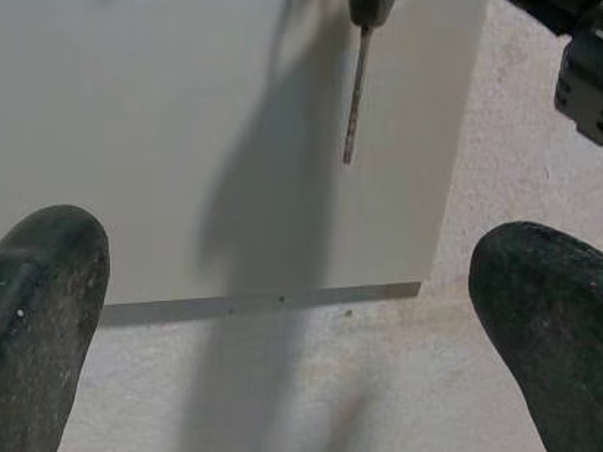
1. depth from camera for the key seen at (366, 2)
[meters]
0.192 m.
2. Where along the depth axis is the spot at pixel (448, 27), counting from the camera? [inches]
8.8 in.
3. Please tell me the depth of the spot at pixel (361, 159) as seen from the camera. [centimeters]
23.1 cm.
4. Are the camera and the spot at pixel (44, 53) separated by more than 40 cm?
No.
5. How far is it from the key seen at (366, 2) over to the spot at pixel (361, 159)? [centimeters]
6.1 cm.
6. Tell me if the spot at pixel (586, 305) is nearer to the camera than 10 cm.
Yes.
